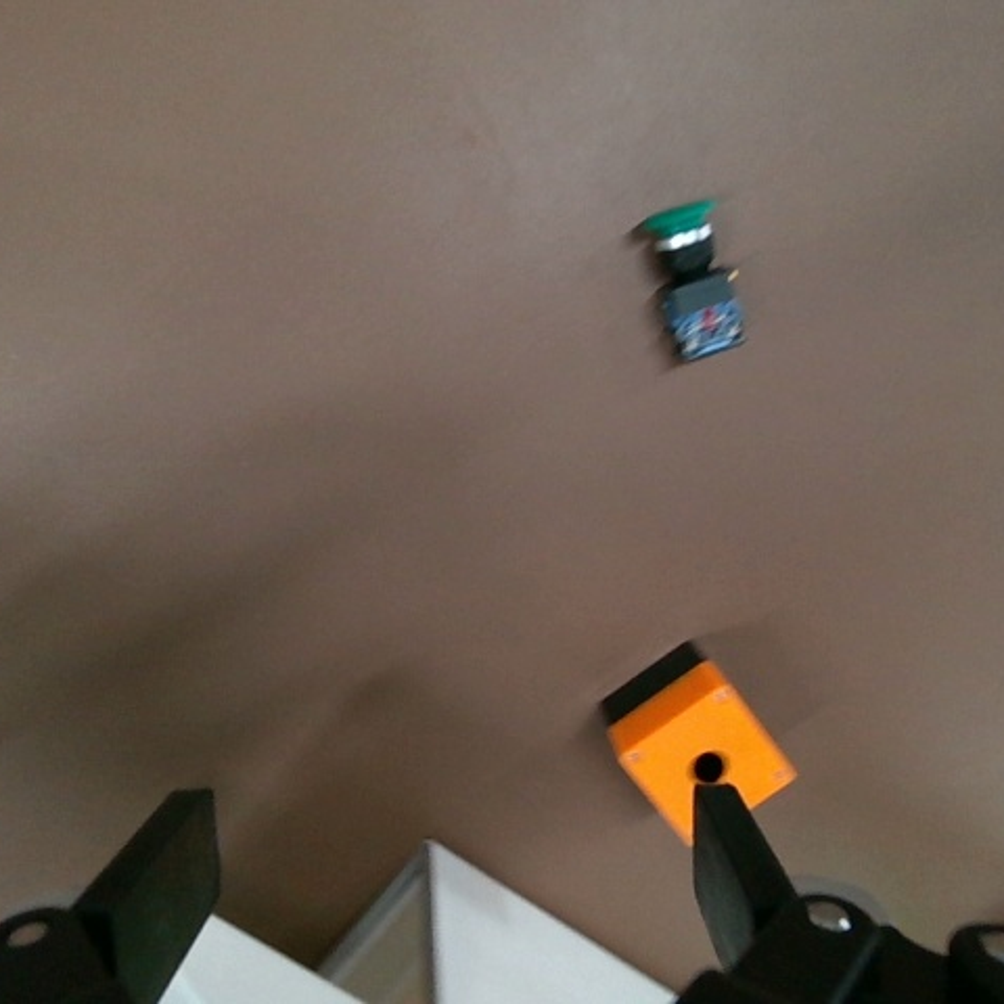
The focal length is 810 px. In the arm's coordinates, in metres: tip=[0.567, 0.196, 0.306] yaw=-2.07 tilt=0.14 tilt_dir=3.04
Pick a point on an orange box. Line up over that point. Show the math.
Orange box: pixel (699, 743)
Spot straight below the gripper: (454, 479)
Error right in the image ≈ 0.132 m
Error up in the image ≈ -0.142 m
Image right, in the arm's axes = (cos(yaw), sin(yaw)) = (cos(-2.07), sin(-2.07)) = (-0.479, -0.878)
Image up, in the arm's axes = (-sin(yaw), cos(yaw)) = (0.878, -0.479)
Move = error right × image right + error up × image up = 0.132 × (-0.479, -0.878) + (-0.142) × (0.878, -0.479) = (-0.188, -0.048) m
New position = tip + move = (0.567, 0.196) + (-0.188, -0.048) = (0.379, 0.148) m
Length of the move = √((-0.188)² + (-0.048)²) = 0.194 m
Lined up before the move (within 0.02 m)? 0.194 ≥ 0.02, so no
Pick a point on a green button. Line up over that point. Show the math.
Green button: pixel (695, 285)
Spot straight below the gripper: (454, 479)
Error right in the image ≈ 0.130 m
Error up in the image ≈ 0.105 m
Image right, in the arm's axes = (cos(yaw), sin(yaw)) = (cos(-2.07), sin(-2.07)) = (-0.479, -0.878)
Image up, in the arm's axes = (-sin(yaw), cos(yaw)) = (0.878, -0.479)
Move = error right × image right + error up × image up = 0.130 × (-0.479, -0.878) + 0.105 × (0.878, -0.479) = (0.030, -0.164) m
New position = tip + move = (0.567, 0.196) + (0.030, -0.164) = (0.597, 0.032) m
Length of the move = √(0.030² + (-0.164)²) = 0.167 m
Lined up before the move (within 0.02 m)? 0.167 ≥ 0.02, so no
